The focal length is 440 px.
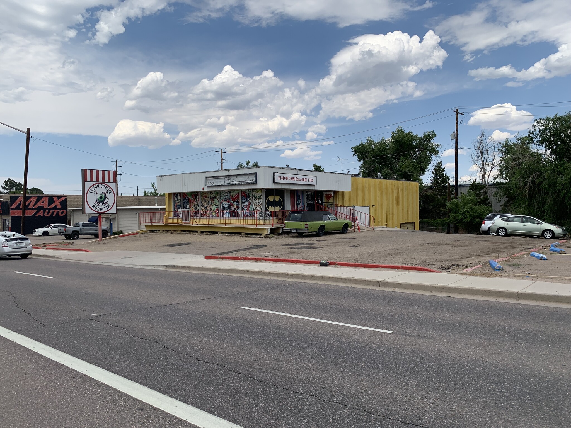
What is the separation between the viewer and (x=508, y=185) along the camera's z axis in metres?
37.7

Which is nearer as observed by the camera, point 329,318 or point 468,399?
point 468,399

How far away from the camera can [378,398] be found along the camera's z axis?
14.2 ft

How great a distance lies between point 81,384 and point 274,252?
1467 cm

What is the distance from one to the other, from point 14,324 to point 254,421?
580cm

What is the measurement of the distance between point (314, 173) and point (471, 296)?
24.0m

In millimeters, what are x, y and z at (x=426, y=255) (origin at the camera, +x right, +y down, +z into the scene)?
(5388, 1583, 16656)

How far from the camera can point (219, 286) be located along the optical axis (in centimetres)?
1156

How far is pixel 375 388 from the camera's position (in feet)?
14.9

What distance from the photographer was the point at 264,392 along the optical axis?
14.8ft

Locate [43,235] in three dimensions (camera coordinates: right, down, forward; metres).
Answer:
(-27.87, 2.49, 50.16)

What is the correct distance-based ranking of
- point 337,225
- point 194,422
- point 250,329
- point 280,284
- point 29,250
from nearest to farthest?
point 194,422 < point 250,329 < point 280,284 < point 29,250 < point 337,225

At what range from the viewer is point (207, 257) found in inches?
738

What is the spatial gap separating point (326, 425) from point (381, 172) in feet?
216

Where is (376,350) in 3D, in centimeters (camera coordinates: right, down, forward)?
(122, 183, 586)

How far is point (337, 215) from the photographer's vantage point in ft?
115

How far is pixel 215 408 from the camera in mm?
4156

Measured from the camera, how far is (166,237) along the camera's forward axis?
3206 centimetres

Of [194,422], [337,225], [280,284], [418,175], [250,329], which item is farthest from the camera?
[418,175]

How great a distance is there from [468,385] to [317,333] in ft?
8.51

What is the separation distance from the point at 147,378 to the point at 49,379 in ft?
3.70

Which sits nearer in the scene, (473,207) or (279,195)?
(279,195)

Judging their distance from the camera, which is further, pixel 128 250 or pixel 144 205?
pixel 144 205
